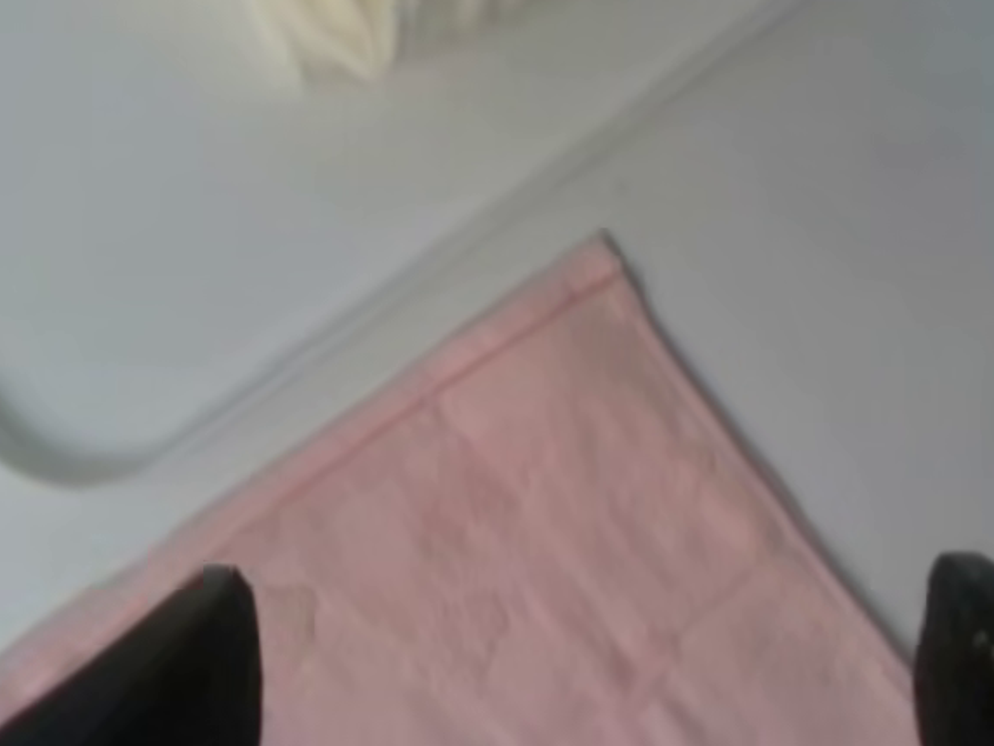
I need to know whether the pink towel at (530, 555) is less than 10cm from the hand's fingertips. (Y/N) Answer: N
